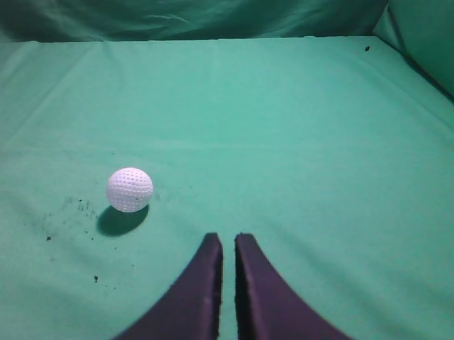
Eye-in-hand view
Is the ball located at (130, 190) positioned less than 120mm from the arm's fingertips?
No.
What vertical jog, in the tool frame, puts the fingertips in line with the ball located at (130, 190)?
73mm down.
